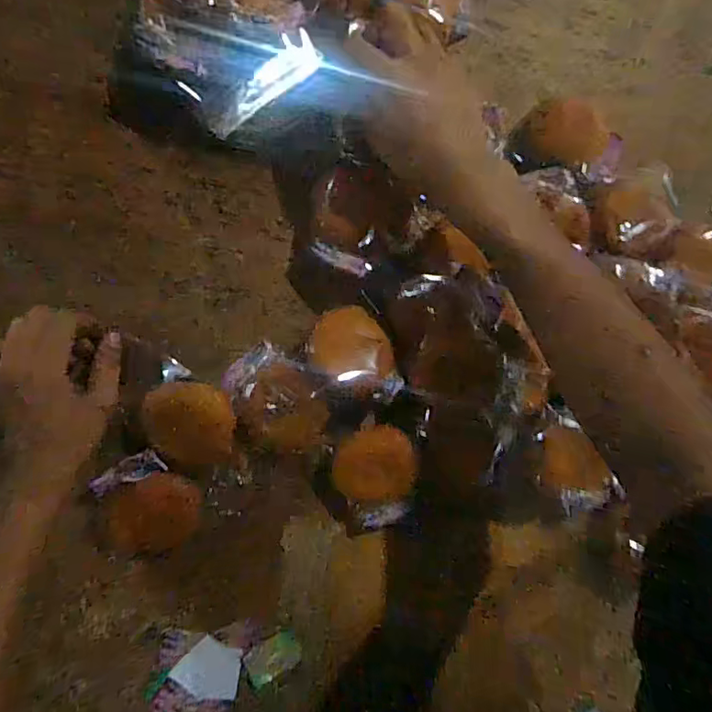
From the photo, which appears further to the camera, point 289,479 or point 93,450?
point 289,479

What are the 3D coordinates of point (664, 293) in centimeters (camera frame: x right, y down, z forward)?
(27.9, -5.7, 49.0)

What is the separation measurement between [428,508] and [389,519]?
39 millimetres

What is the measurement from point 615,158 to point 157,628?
0.607 metres

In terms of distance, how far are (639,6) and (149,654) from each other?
0.747 metres

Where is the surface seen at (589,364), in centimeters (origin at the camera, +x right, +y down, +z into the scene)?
(21.4, 0.8, 49.7)

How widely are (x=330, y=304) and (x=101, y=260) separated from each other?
0.644 feet

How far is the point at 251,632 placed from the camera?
20.70 inches

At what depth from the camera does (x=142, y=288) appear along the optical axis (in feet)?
1.539

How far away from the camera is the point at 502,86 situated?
1.621ft

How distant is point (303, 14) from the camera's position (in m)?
0.412

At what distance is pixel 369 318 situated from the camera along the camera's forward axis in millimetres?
478

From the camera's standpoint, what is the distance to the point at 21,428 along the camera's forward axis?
43.7cm

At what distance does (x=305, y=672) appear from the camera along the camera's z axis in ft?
1.702

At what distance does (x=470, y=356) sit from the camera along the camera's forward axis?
0.491 meters

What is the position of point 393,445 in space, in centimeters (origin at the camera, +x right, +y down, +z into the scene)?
(3.4, 8.3, 50.4)

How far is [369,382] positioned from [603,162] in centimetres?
29.5

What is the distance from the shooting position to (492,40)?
490 millimetres

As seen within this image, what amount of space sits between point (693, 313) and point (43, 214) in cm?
56.7
